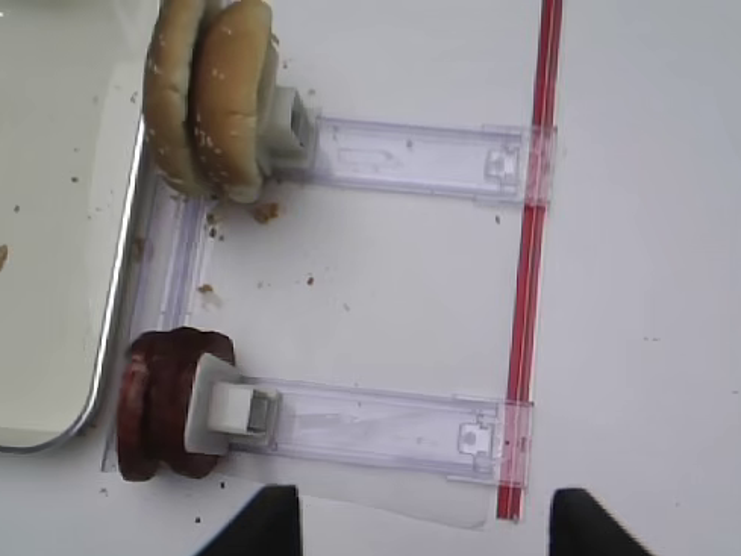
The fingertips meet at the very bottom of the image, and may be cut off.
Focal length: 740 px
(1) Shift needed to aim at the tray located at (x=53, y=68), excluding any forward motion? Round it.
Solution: Approximately 18 centimetres to the left and 6 centimetres up.
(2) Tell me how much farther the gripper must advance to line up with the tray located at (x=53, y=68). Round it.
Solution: 30 centimetres.
